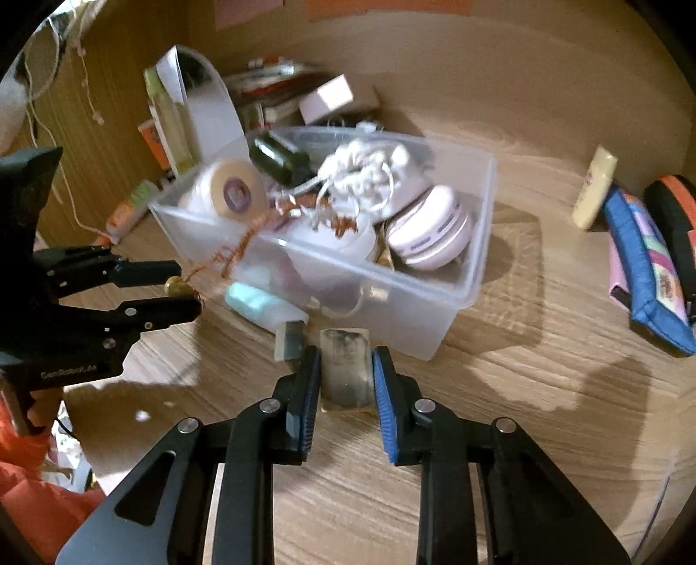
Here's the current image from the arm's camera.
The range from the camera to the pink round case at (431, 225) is 6.0 in.
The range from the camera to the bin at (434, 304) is 4.2 in.
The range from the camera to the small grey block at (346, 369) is 4.5 in.
